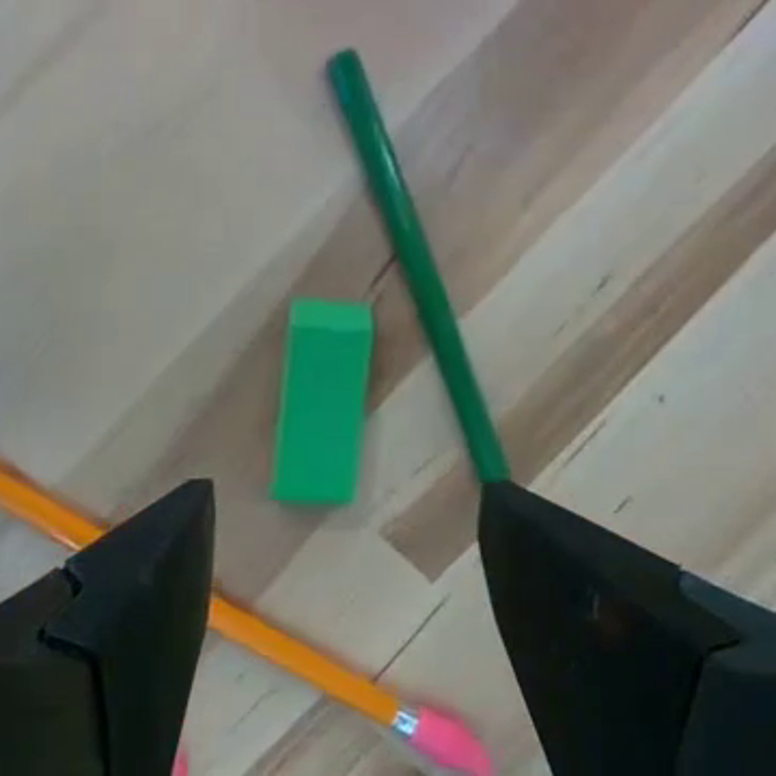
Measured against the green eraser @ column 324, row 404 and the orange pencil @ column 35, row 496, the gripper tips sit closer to the green eraser.
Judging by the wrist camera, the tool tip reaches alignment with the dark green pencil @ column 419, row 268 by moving up.
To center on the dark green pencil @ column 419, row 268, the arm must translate right.
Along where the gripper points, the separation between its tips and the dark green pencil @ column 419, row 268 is 72 mm.
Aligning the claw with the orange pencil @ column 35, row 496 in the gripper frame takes 73 mm to the left and 25 mm down.
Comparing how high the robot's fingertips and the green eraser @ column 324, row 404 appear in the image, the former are lower.
